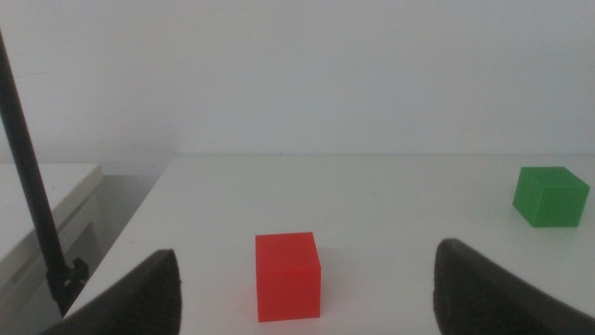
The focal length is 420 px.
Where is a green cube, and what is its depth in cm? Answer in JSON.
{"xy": [550, 196], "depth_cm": 46.5}
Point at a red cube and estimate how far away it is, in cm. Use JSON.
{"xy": [289, 275], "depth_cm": 33.6}
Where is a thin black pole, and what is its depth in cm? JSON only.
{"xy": [28, 167], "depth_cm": 43.9}
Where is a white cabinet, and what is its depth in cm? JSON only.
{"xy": [71, 186], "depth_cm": 58.4}
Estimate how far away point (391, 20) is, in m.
0.578
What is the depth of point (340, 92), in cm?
61.9
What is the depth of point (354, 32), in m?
0.584
